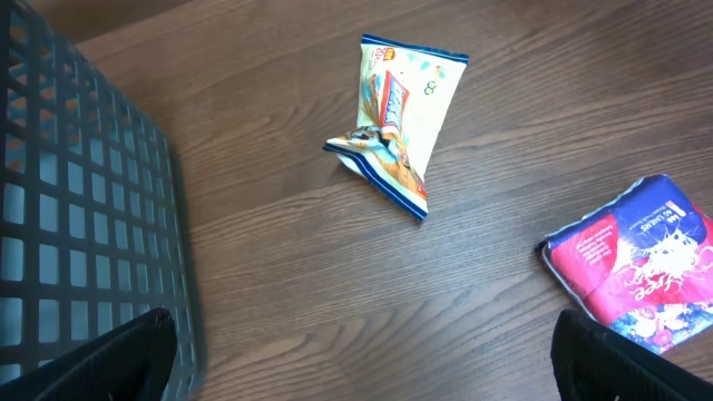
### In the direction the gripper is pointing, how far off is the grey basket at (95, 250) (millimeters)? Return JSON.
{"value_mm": 158}

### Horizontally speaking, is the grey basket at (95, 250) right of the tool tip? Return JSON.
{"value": false}

